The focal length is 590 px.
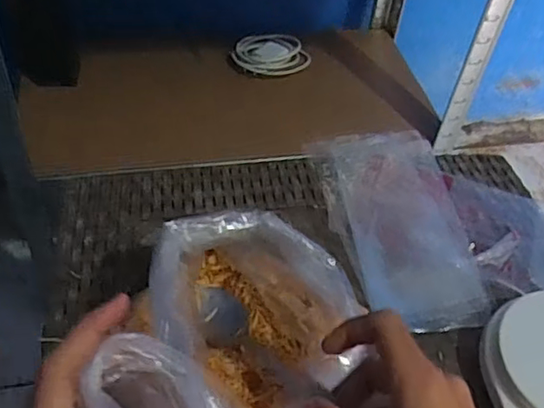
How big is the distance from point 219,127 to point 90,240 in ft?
1.62

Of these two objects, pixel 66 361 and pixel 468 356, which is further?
pixel 468 356

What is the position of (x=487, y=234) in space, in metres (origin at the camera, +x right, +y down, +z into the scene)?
(0.191, 0.027, 0.525)

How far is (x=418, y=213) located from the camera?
52.9cm

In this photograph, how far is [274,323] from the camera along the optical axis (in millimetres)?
424

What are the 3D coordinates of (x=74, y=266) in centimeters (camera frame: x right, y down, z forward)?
(-15.7, 5.0, 47.2)

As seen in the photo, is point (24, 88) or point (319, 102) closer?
point (24, 88)

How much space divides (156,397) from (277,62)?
660 mm

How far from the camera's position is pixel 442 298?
479 mm

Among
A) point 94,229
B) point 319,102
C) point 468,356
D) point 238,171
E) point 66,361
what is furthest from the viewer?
point 319,102

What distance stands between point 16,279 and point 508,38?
1.01 metres

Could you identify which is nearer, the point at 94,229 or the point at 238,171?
the point at 94,229

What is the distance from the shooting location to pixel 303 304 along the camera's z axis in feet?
1.36

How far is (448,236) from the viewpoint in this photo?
51.2 cm

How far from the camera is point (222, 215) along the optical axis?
405mm

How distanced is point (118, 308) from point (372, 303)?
252 millimetres

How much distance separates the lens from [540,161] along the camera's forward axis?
1.26 metres

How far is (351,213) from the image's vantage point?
0.53 m

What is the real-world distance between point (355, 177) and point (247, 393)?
0.25 m

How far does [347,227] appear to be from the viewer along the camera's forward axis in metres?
0.52

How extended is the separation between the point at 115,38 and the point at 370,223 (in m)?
0.55

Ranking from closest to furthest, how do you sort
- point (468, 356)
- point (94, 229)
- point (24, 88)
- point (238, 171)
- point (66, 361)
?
point (66, 361) → point (468, 356) → point (94, 229) → point (238, 171) → point (24, 88)

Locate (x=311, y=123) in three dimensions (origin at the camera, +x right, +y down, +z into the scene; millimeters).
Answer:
(62, -127, 940)
